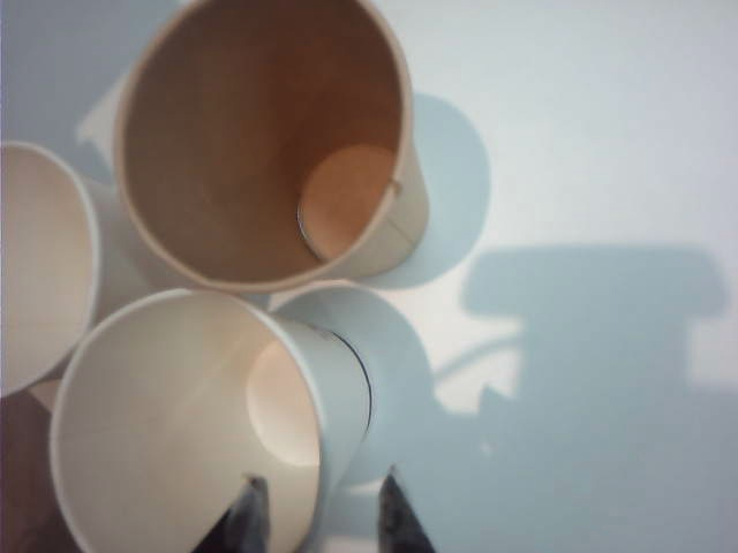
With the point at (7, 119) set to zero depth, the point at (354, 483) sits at -5.8 cm.
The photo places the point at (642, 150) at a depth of 18.6 cm.
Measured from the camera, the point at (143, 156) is 13.3 cm away.
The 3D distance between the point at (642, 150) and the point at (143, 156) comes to 16.2 cm.
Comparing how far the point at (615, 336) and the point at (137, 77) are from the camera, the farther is the point at (615, 336).
